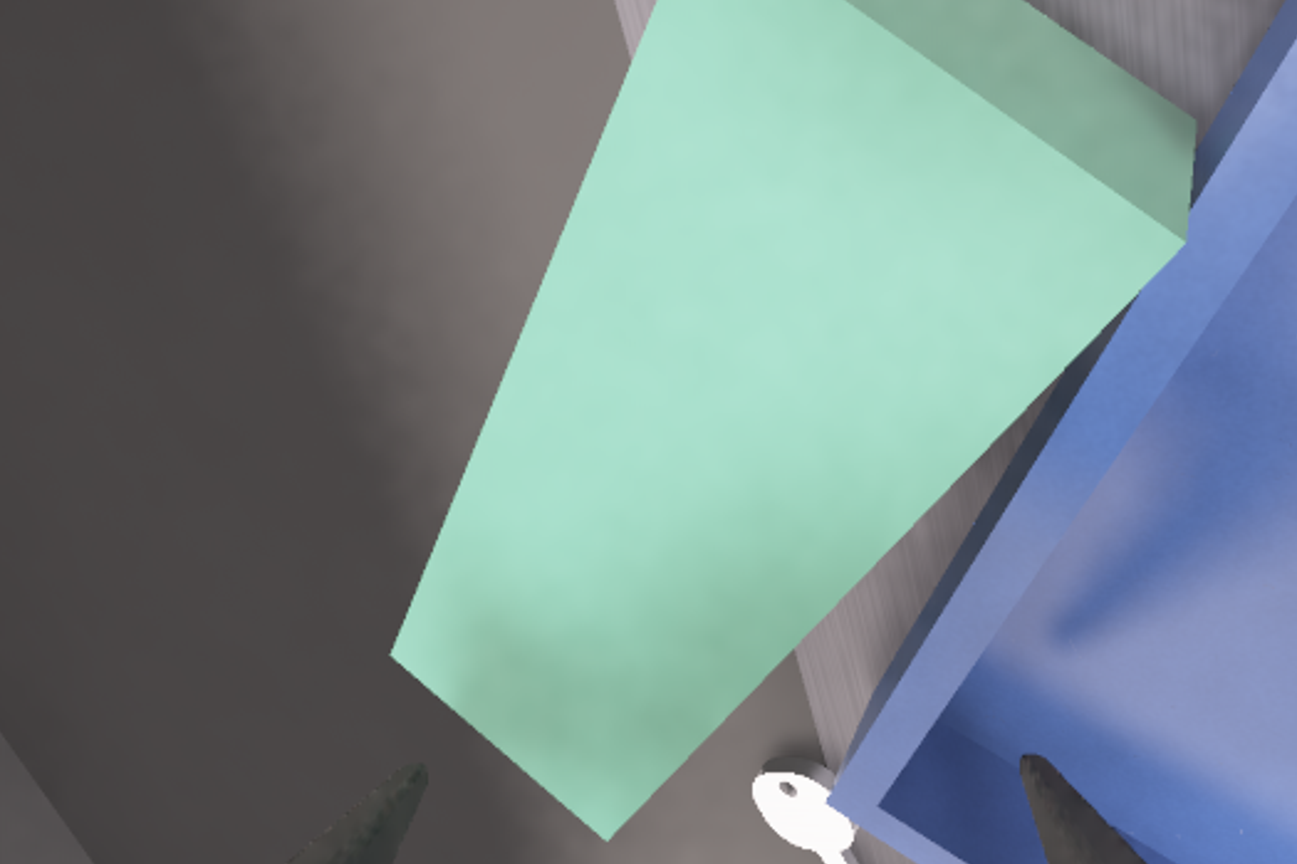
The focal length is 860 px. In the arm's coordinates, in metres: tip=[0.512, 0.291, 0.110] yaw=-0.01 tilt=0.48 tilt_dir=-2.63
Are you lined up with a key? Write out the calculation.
Key: at (815, 825)
Going straight down, the gripper lands at: (813, 611)
Gap right in the picture ≈ 0.001 m
Gap up in the picture ≈ -0.050 m
Picture right, in the arm's axes = (cos(yaw), sin(yaw)) = (cos(-0.01), sin(-0.01)) = (1.000, -0.010)
Picture up, in the arm's axes = (-sin(yaw), cos(yaw)) = (0.010, 1.000)
Move = gap right × picture right + gap up × picture up = 0.001 × (1.000, -0.010) + (-0.050) × (0.010, 1.000) = (0.001, -0.050) m
Goal = tip + move = (0.512, 0.291) + (0.001, -0.050) = (0.513, 0.241) m
Distance to move = √(0.001² + (-0.050)²) = 0.050 m
Lined up (within 0.02 m)? 0.050 ≥ 0.02, so no
